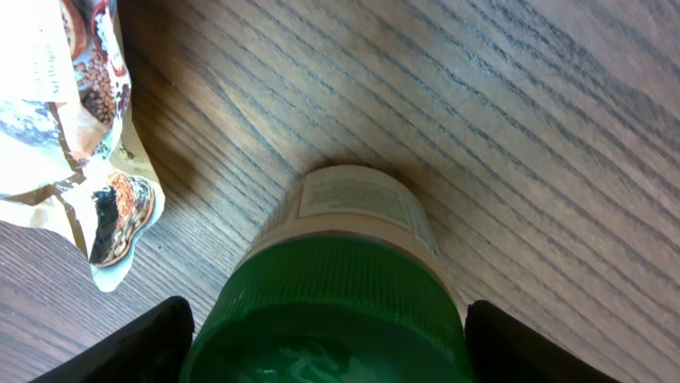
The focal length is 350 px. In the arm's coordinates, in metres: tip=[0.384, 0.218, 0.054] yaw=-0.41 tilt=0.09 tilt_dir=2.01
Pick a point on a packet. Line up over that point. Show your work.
Packet: at (81, 192)
Going straight down, the gripper lands at: (347, 221)
Error right in the image ≈ -0.112 m
Error up in the image ≈ 0.014 m
Image right, in the arm's axes = (cos(yaw), sin(yaw)) = (cos(-0.41), sin(-0.41)) = (0.917, -0.399)
Image up, in the arm's axes = (-sin(yaw), cos(yaw)) = (0.399, 0.917)
Move = error right × image right + error up × image up = -0.112 × (0.917, -0.399) + 0.014 × (0.399, 0.917) = (-0.097, 0.058) m
Goal = tip + move = (0.384, 0.218) + (-0.097, 0.058) = (0.287, 0.276) m
Distance to move = √((-0.097)² + 0.058²) = 0.113 m
Lined up to begin with (within 0.02 m)? 0.113 ≥ 0.02, so no
